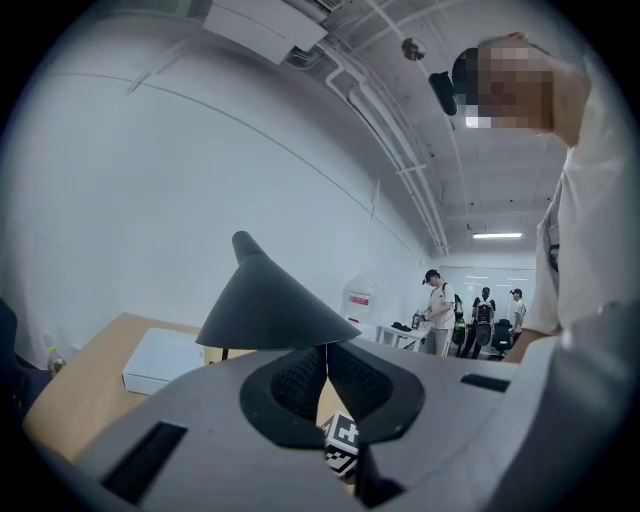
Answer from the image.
The z-distance from the camera to the spot at pixel (x=365, y=212) is 1.74 metres.
The distance from the camera to the spot at pixel (x=439, y=261) comes out to 3.91 metres.
The z-distance from the camera to the spot at pixel (x=243, y=218) is 0.90 metres.
Seen from the camera, the spot at pixel (x=351, y=182) lies at a depth of 1.58 metres.
